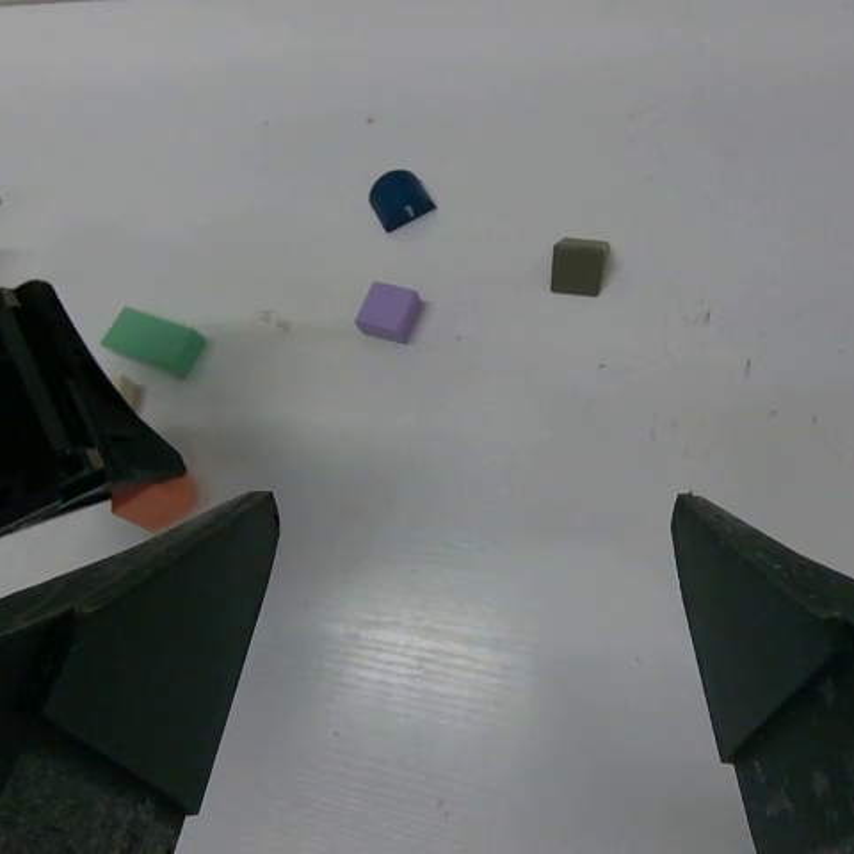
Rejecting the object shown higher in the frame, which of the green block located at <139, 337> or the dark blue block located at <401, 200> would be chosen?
the green block

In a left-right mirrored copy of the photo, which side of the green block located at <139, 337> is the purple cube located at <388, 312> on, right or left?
left

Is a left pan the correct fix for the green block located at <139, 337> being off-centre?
yes

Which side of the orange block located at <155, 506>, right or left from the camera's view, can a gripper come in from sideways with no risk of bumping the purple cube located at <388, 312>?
left

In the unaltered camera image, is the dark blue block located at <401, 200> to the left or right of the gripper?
left

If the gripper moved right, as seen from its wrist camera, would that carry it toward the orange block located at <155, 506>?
no

